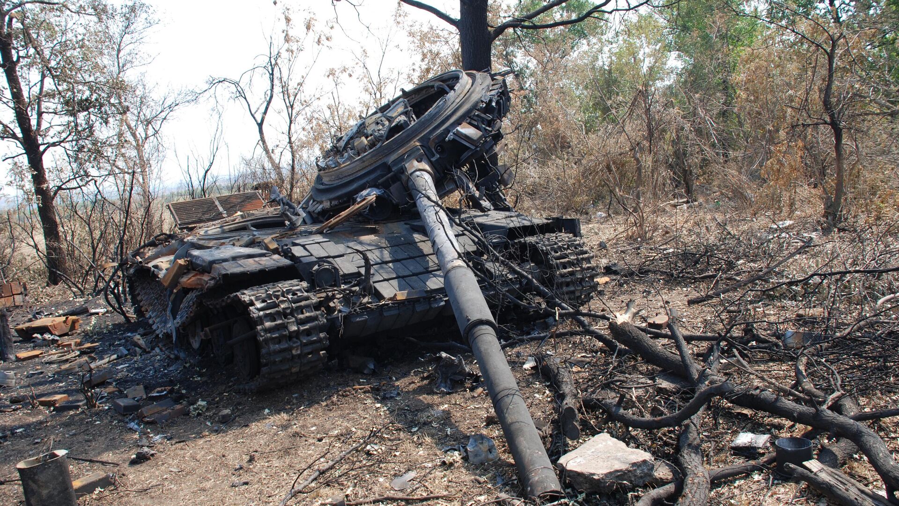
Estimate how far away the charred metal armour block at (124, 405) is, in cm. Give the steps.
Edges: (112, 405), (140, 405)
Actual size ≈ 23.1 cm
Size in the image = 140 − 112 = 28 px
Focal length ≈ 620 px
Distance = focal length × actual size / size in the image = 620 × 23.1 / 28 = 511.5 cm
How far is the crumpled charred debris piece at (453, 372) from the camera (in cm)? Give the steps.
Edges: (444, 352), (444, 392)
Actual size ≈ 32.8 cm
Size in the image = 392 − 352 = 40 px
Distance = focal length × actual size / size in the image = 620 × 32.8 / 40 = 508.4 cm
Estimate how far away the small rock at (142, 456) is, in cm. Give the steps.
Edges: (131, 464), (149, 448)
Actual size ≈ 16.5 cm
Size in the image = √((149 − 131)² + (464 − 448)²) = 24 px
Distance = focal length × actual size / size in the image = 620 × 16.5 / 24 = 426.2 cm
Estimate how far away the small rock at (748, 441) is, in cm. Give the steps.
Edges: (730, 443), (768, 443)
Actual size ≈ 20.5 cm
Size in the image = 768 − 730 = 38 px
Distance = focal length × actual size / size in the image = 620 × 20.5 / 38 = 334.5 cm
